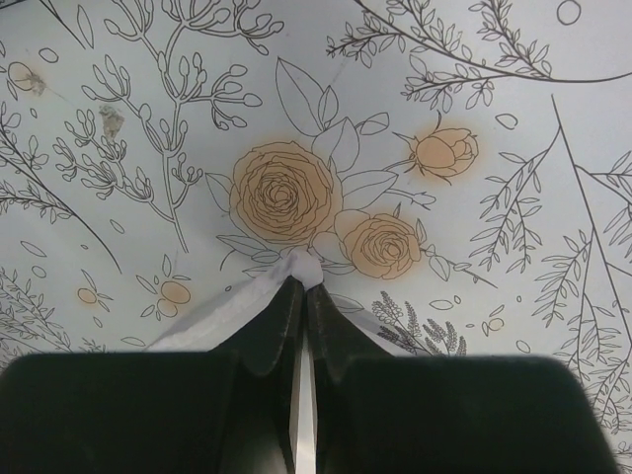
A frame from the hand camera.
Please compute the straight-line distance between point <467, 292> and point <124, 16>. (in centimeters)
Close to 14.9 cm.
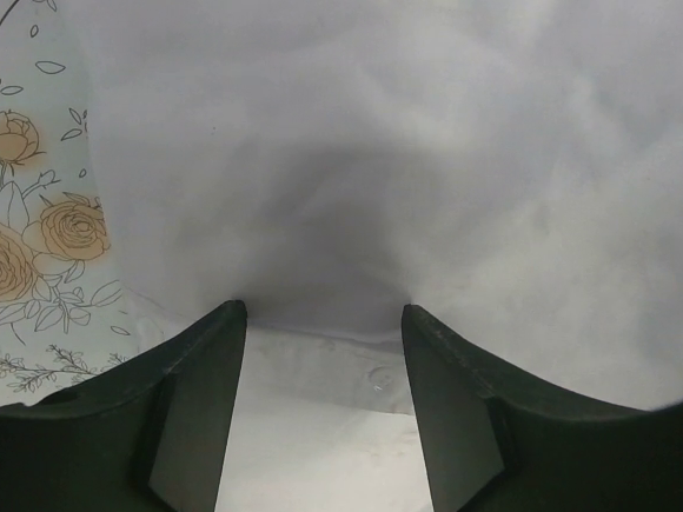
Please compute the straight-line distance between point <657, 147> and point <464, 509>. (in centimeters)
Close to 14.8 cm.
